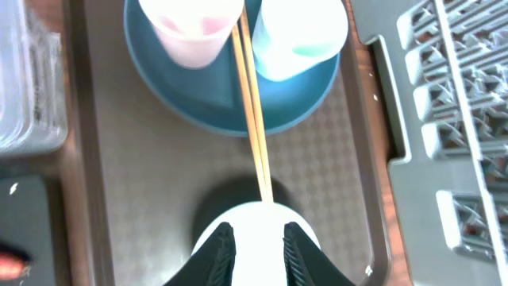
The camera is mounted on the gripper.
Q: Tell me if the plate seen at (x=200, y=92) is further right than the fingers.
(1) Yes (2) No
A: (2)
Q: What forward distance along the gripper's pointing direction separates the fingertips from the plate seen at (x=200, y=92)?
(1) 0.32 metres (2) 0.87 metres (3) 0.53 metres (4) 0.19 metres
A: (4)
